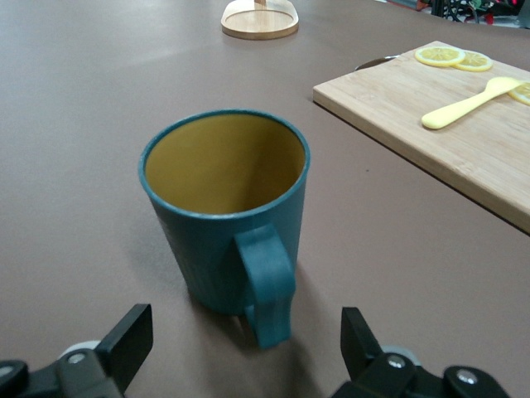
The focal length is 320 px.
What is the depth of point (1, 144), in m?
0.326
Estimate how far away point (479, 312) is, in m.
0.196
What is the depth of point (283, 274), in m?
0.126
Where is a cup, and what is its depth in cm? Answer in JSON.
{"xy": [224, 174], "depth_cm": 21.0}
